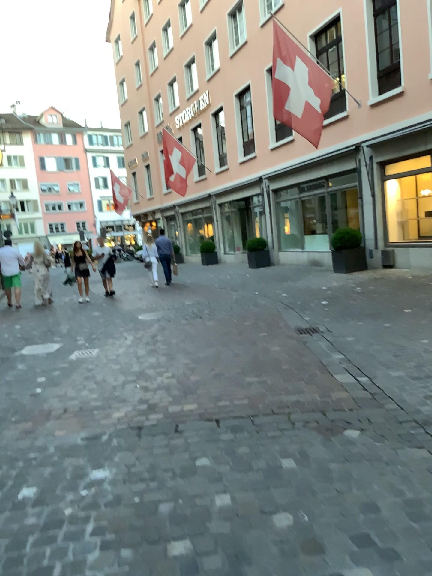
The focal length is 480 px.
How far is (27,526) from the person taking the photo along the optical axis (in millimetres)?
2238

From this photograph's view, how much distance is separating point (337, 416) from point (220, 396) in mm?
984

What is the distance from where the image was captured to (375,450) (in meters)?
2.71

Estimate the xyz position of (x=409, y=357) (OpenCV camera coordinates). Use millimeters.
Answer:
(1771, 693, 4363)

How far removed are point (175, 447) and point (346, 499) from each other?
1.12 metres

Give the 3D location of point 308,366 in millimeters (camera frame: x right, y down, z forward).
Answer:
(858, 783, 4406)

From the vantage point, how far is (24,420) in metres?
3.73

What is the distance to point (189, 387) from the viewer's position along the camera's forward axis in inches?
163

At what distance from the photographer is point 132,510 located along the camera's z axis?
7.45 feet

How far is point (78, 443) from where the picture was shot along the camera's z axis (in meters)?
3.16

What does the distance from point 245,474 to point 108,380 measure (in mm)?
2420

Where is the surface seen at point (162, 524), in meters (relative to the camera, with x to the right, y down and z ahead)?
(-0.24, 1.08, 2.14)

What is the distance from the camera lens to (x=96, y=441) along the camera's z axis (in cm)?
317

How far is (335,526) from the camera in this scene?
2023mm

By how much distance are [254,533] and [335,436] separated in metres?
1.07

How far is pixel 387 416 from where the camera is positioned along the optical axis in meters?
3.18
